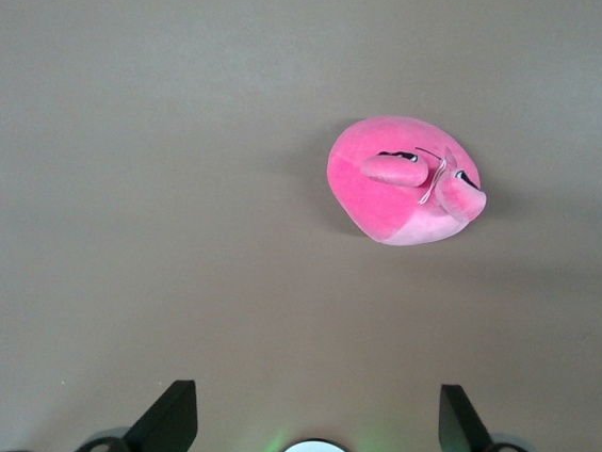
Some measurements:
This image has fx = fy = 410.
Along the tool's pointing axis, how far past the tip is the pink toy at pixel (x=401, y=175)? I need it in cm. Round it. Something like 22 cm.
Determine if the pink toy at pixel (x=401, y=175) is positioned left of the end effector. no
